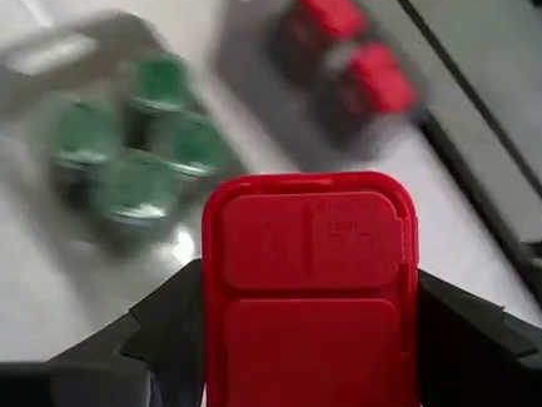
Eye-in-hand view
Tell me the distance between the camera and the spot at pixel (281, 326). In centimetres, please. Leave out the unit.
8.5
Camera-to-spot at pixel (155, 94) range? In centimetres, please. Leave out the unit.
26.9
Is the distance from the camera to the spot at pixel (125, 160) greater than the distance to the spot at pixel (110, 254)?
No
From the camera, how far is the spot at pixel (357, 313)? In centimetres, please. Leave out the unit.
8.4
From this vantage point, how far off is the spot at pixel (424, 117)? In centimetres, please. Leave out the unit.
52.5
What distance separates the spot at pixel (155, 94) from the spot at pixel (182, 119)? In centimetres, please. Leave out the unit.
2.3
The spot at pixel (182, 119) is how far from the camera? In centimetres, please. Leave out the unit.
27.2
